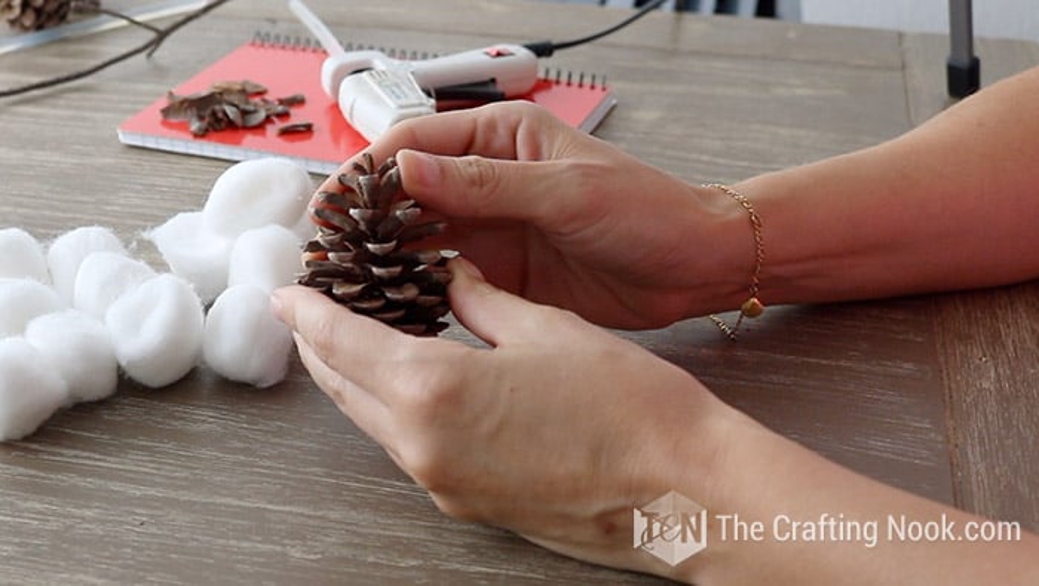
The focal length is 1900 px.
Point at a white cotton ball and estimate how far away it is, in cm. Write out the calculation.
Position in the image: (158, 330)
Edges: (149, 386), (165, 273)
Apparent size = √((165 − 149)² + (386 − 273)²) = 114 px
Actual size ≈ 3.8 cm
Distance = focal length × actual size / apparent size = 1900 × 3.8 / 114 = 63.3 cm
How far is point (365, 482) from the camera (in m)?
0.596
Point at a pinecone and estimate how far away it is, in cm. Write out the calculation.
Position in the image: (377, 251)
Edges: (339, 177), (426, 334)
Apparent size = √((426 − 339)² + (334 − 177)²) = 179 px
Actual size ≈ 5.7 cm
Distance = focal length × actual size / apparent size = 1900 × 5.7 / 179 = 60.5 cm
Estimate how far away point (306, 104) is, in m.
0.861
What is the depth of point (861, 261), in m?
0.697
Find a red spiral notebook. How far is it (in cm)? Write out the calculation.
Position in the image: (318, 112)
Edges: (118, 129), (612, 98)
Apparent size = √((612 − 118)² + (129 − 98)²) = 495 px
Actual size ≈ 22.2 cm
Distance = focal length × actual size / apparent size = 1900 × 22.2 / 495 = 85.2 cm
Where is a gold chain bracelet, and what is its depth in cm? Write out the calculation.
Position in the image: (759, 260)
Edges: (735, 338), (741, 193)
Apparent size = √((741 − 735)² + (338 − 193)²) = 145 px
Actual size ≈ 5.3 cm
Distance = focal length × actual size / apparent size = 1900 × 5.3 / 145 = 69.4 cm
